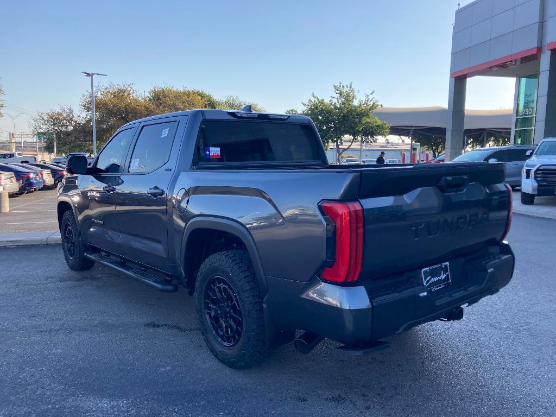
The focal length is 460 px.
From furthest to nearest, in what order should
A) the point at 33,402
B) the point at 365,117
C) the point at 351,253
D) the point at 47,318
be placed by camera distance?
the point at 365,117
the point at 47,318
the point at 33,402
the point at 351,253

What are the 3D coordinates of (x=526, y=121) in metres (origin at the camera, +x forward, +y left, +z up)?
(25.70, -14.00, 4.90)

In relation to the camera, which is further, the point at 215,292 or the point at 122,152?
the point at 122,152

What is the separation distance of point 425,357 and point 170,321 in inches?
93.6

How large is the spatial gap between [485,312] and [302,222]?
2.94 meters

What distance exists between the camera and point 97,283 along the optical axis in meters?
5.73

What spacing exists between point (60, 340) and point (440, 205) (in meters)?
3.36

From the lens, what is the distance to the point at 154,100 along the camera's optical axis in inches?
1807

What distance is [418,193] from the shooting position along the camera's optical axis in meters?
2.86

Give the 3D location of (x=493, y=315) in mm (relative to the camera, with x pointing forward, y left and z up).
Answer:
(4570, -2158, -1072)

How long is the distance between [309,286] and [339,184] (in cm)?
63

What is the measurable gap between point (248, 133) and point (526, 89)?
2729cm

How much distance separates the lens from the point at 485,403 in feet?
9.75

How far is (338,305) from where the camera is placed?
256 centimetres

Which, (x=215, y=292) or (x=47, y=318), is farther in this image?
(x=47, y=318)

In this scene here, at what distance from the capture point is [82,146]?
44250 mm

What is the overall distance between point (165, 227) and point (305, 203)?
5.76 ft

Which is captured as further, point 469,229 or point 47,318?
point 47,318

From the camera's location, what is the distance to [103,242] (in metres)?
5.21

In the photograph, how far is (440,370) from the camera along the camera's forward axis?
3434 mm

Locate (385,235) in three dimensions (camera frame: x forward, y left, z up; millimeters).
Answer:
(2676, -631, -157)

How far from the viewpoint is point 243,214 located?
313 cm

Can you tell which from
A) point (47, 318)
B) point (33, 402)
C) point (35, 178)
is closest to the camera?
point (33, 402)
